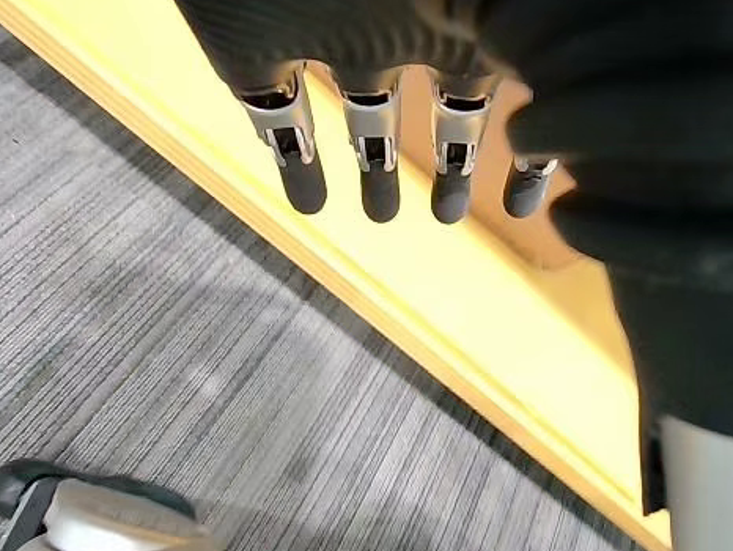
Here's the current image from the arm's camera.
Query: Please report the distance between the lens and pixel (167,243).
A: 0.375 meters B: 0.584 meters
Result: B
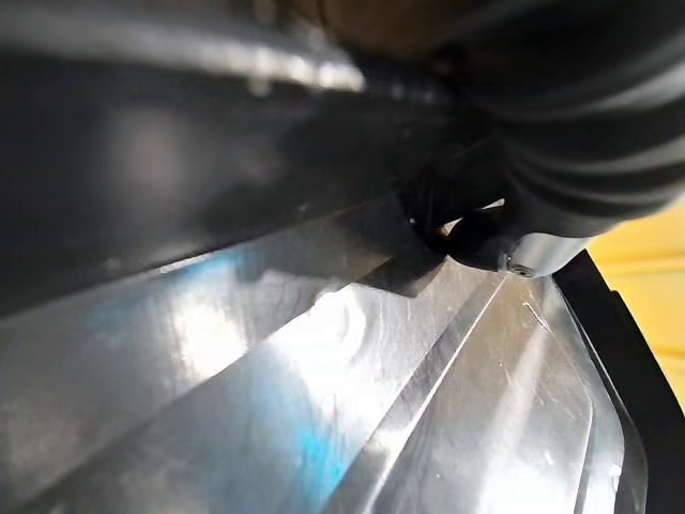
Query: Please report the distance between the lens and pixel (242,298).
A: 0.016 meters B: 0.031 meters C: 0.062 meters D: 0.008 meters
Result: C
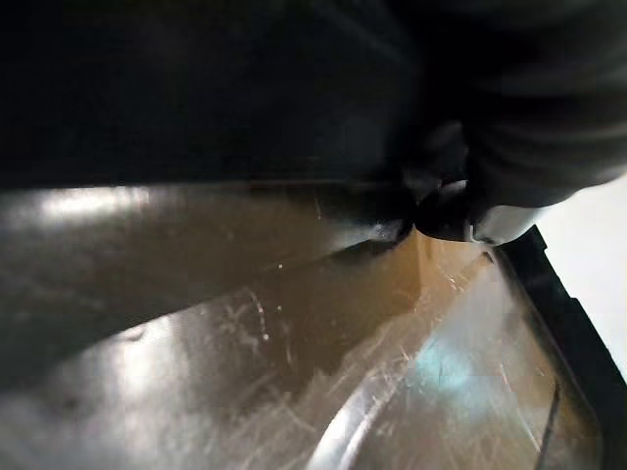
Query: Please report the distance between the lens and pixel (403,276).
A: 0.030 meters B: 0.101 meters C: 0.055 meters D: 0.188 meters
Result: B
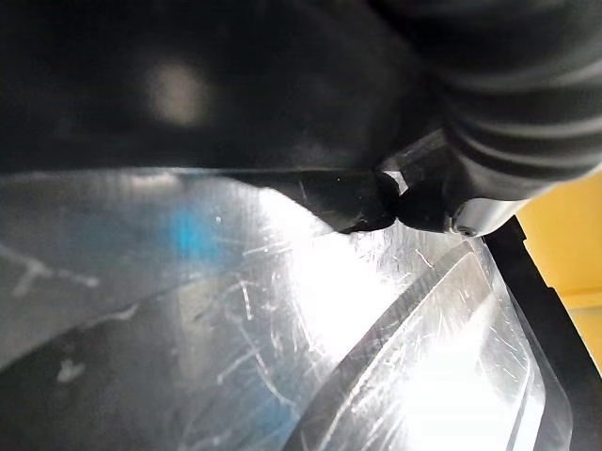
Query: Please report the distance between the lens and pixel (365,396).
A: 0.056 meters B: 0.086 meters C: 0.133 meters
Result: B
